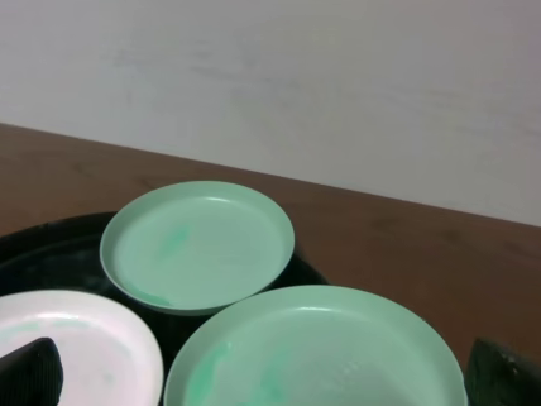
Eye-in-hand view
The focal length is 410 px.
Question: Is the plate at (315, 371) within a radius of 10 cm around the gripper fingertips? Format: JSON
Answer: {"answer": false}

